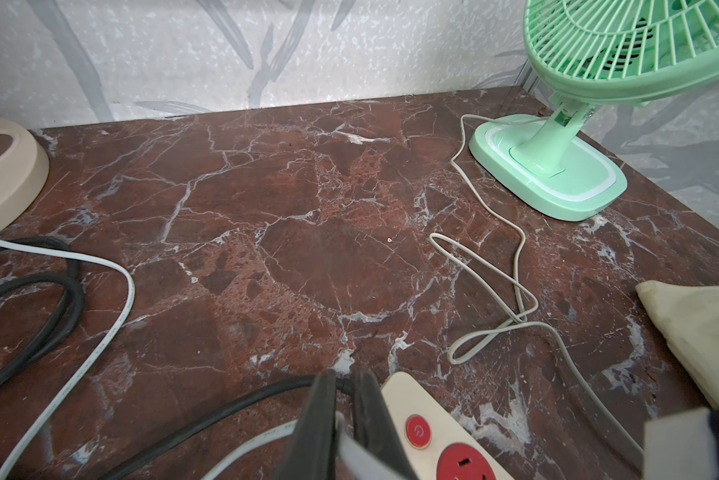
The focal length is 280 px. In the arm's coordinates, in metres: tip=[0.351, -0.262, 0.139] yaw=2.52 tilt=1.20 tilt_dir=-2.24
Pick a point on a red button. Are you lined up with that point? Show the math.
Red button: at (419, 432)
Going straight down, the gripper lands at: (321, 442)
Offset right in the picture ≈ 0.059 m
Offset up in the picture ≈ 0.002 m
Picture right, in the arm's axes = (cos(yaw), sin(yaw)) = (cos(2.52), sin(2.52)) = (-0.813, 0.582)
Picture up, in the arm's axes = (-sin(yaw), cos(yaw)) = (-0.582, -0.813)
Move = offset right × picture right + offset up × picture up = 0.059 × (-0.813, 0.582) + 0.002 × (-0.582, -0.813) = (-0.049, 0.033) m
Target = tip + move = (0.351, -0.262) + (-0.049, 0.033) = (0.302, -0.229) m
Length of the move = √((-0.049)² + 0.033²) = 0.059 m
Lined up (within 0.02 m)? 0.059 ≥ 0.02, so no
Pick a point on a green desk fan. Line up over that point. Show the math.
Green desk fan: at (627, 41)
Going straight down, the gripper lands at: (321, 442)
Offset right in the picture ≈ 0.241 m
Offset up in the picture ≈ 0.248 m
Picture right, in the arm's axes = (cos(yaw), sin(yaw)) = (cos(2.52), sin(2.52)) = (-0.813, 0.582)
Picture up, in the arm's axes = (-sin(yaw), cos(yaw)) = (-0.582, -0.813)
Move = offset right × picture right + offset up × picture up = 0.241 × (-0.813, 0.582) + 0.248 × (-0.582, -0.813) = (-0.340, -0.061) m
Target = tip + move = (0.351, -0.262) + (-0.340, -0.061) = (0.011, -0.323) m
Length of the move = √((-0.340)² + (-0.061)²) = 0.345 m
Lined up before the move (within 0.02 m)? 0.345 ≥ 0.02, so no
